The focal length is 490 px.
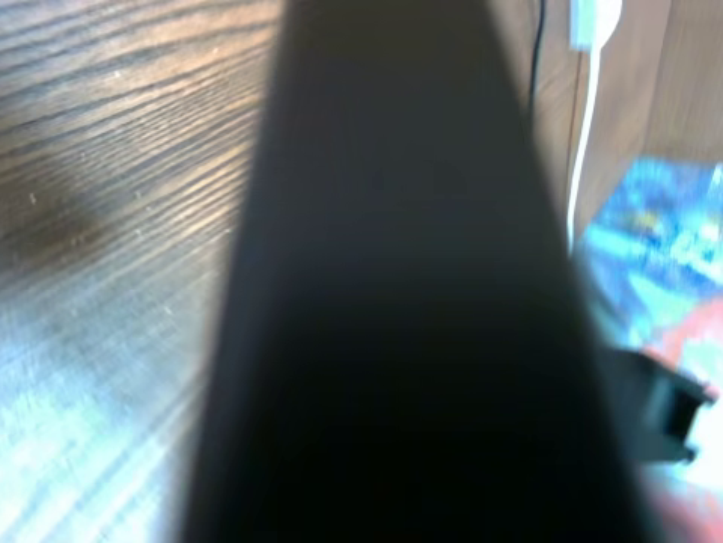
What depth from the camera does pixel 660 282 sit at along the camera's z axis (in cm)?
97.7

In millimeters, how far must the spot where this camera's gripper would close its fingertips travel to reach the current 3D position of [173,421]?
149

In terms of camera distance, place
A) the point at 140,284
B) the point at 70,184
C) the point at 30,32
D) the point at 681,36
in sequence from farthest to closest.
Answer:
the point at 681,36 → the point at 140,284 → the point at 70,184 → the point at 30,32

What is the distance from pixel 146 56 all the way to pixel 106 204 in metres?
0.053

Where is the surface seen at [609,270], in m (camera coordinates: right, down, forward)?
(0.499, -0.001, 1.022)

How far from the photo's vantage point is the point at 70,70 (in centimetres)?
14.5

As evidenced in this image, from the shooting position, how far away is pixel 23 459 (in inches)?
6.56

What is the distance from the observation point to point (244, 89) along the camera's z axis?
0.652ft

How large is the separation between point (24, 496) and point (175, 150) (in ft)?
0.463

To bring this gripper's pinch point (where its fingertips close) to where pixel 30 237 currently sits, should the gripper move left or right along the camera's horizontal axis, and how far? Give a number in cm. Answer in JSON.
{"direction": "left", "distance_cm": 9.9}

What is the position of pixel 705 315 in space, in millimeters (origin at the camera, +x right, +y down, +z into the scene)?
(643, 83, 956)

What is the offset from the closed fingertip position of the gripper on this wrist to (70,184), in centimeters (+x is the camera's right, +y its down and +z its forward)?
(-8.9, -6.3, 6.0)

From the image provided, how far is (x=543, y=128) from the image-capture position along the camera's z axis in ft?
1.509

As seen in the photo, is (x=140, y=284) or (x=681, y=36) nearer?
(x=140, y=284)

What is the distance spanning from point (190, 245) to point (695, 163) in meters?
0.857

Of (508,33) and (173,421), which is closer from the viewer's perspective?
(173,421)

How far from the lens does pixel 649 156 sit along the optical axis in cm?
83.5

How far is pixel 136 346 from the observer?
0.191 metres

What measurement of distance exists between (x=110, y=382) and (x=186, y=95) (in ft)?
0.376

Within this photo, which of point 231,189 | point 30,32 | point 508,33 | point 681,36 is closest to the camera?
point 30,32

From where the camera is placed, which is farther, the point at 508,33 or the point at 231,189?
the point at 508,33

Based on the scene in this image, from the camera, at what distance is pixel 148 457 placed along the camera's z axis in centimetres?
21.2

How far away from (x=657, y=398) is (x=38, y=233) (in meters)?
0.418

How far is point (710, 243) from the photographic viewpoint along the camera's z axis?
2.917ft

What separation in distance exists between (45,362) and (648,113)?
34.17 inches

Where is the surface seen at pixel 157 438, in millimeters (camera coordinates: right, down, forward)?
(-91, 75, 212)

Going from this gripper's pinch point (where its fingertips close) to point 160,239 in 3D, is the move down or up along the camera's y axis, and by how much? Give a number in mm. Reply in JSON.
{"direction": "up", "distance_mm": 47}
